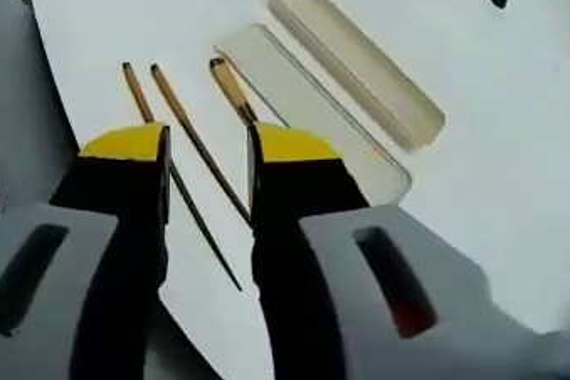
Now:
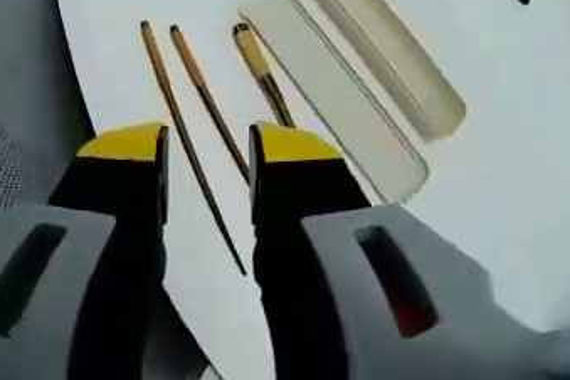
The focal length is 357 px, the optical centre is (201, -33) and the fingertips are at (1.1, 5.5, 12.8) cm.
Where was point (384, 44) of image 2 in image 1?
[357, 65]
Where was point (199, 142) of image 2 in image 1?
[185, 169]
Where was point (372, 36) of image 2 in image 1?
[344, 58]
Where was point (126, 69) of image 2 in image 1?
[112, 107]
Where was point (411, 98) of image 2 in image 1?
[387, 113]
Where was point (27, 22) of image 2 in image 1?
[17, 70]
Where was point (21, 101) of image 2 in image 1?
[12, 140]
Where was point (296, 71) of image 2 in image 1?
[273, 98]
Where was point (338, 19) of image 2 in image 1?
[311, 45]
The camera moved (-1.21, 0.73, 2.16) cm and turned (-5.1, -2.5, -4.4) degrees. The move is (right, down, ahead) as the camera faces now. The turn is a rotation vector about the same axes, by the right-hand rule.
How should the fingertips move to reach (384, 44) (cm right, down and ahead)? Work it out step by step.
In image 1: (357, 65)
Lens distortion: too large to triangulate
Depth ~ 30.4 cm
Right of the camera ~ 17.5 cm
Down from the camera ~ 7.4 cm
From the fingertips = (right, down, depth) - fingertips = (17.5, 7.4, 30.4) - (1.1, 5.5, 12.8) = (16.4, 1.9, 17.6) cm
Between the fingers? no
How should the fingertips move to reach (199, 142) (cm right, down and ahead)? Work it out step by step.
In image 1: (185, 169)
Lens distortion: too large to triangulate
Depth ~ 25.4 cm
Right of the camera ~ -0.2 cm
Down from the camera ~ 13.6 cm
From the fingertips = (right, down, depth) - fingertips = (-0.2, 13.6, 25.4) - (1.1, 5.5, 12.8) = (-1.3, 8.1, 12.6) cm
Between the fingers? no
